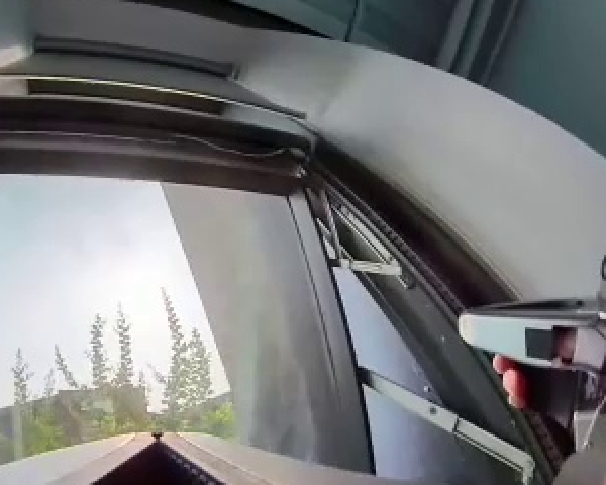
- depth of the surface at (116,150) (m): 0.458
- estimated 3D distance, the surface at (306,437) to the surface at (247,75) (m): 1.132
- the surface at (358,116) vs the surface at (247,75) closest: surface at (358,116)
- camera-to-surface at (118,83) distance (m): 0.500
